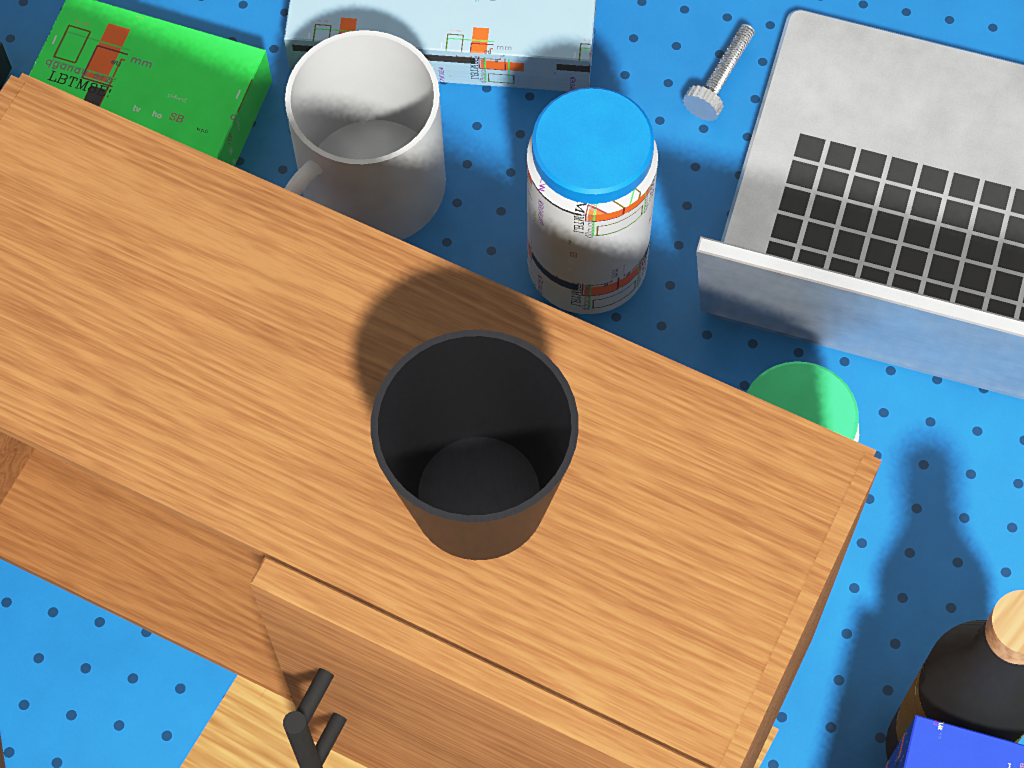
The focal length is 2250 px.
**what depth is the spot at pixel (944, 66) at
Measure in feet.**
4.5 feet.

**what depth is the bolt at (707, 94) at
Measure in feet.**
4.5 feet.

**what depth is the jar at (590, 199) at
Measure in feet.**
3.9 feet.

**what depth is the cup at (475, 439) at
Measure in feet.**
3.3 feet.

